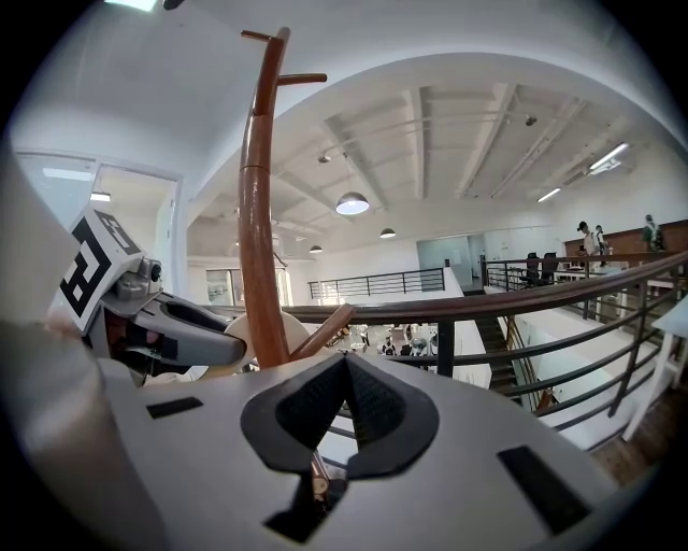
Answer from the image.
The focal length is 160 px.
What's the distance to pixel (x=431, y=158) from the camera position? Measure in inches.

About 134.8 inches.

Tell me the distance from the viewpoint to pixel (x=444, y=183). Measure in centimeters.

About 452.3 centimeters.

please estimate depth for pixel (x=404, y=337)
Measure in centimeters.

About 523.2 centimeters.

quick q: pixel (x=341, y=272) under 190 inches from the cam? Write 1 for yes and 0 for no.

0

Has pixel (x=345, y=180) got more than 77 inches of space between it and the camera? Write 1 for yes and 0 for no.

1

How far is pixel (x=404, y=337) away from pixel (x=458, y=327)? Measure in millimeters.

About 2050 millimeters.

